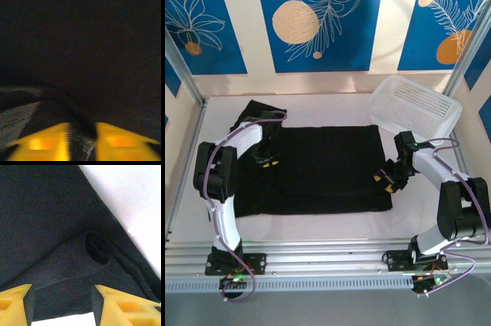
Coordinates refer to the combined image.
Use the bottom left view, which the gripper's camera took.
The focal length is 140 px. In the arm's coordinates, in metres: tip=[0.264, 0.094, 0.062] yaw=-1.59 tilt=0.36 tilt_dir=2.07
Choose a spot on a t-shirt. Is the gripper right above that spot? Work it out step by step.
T-shirt: pixel (13, 220)
Spot straight below the gripper: (78, 251)
Gap right in the image: about -0.068 m
Gap up in the image: about 0.019 m
Image right, in the arm's axes = (cos(yaw), sin(yaw)) = (cos(-1.59), sin(-1.59)) = (-0.019, -1.000)
Image up, in the arm's axes = (-sin(yaw), cos(yaw)) = (1.000, -0.019)
Move = gap right * image right + gap up * image up = -0.068 * (-0.019, -1.000) + 0.019 * (1.000, -0.019) = (0.020, 0.068) m
New position = tip + move = (0.264, 0.094) + (0.020, 0.068) = (0.284, 0.162) m
Length of the move = sqrt(0.020^2 + 0.068^2) = 0.071 m
Lined up (within 0.02 m)? 0.071 >= 0.02, so no
